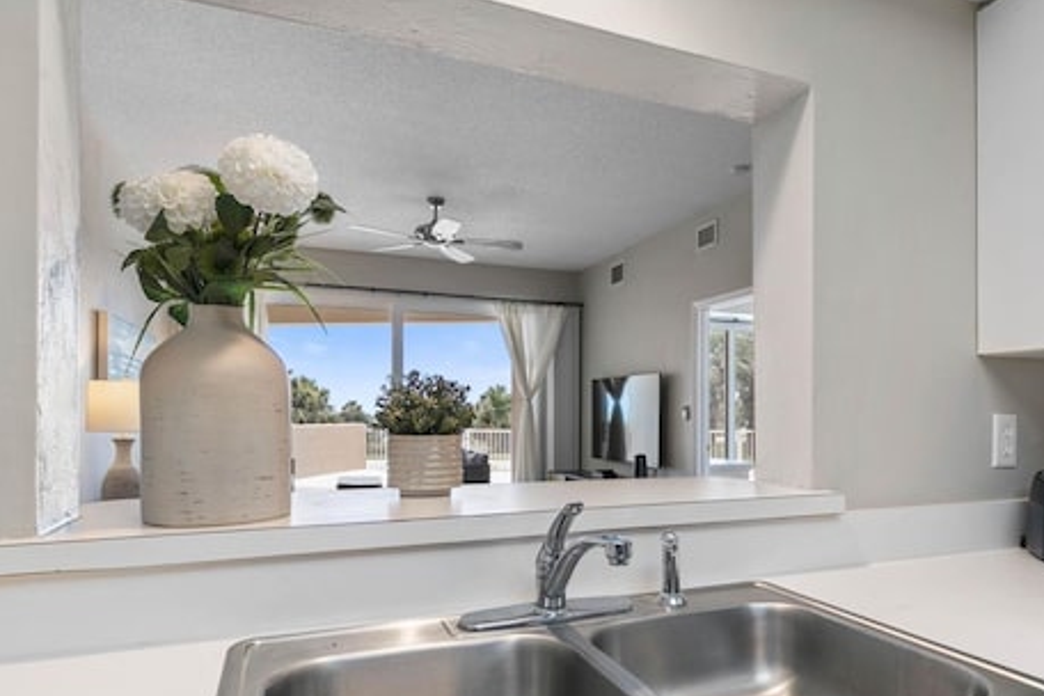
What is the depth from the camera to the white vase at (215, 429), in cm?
99.4
